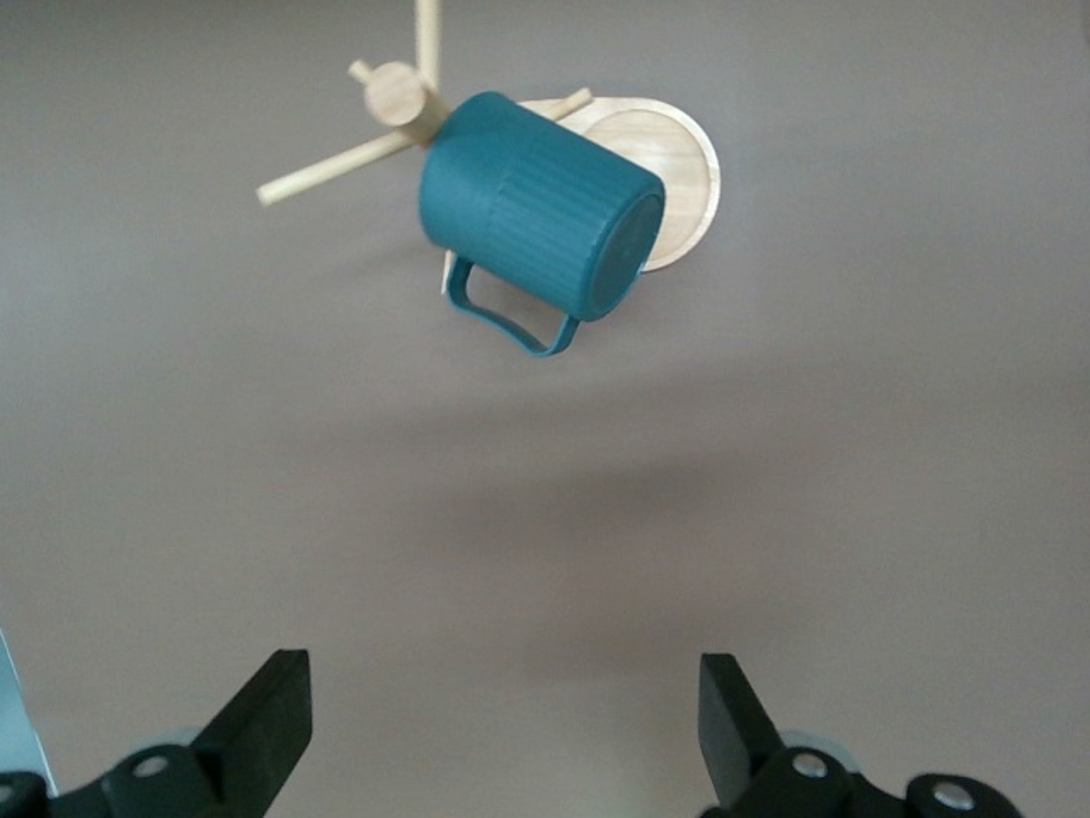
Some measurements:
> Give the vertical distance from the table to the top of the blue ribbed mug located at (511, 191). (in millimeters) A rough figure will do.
257 millimetres.
